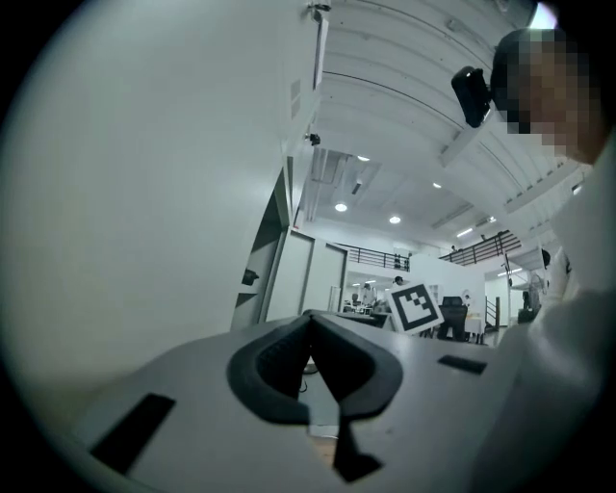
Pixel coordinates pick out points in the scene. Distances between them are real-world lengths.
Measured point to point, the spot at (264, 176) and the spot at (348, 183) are 15.6 ft apart.
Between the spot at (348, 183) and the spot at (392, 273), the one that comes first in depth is the spot at (348, 183).
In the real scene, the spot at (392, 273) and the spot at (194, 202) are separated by 21.2 ft, point to point.
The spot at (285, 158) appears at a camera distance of 0.8 ft.
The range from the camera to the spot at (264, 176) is 0.6 ft.
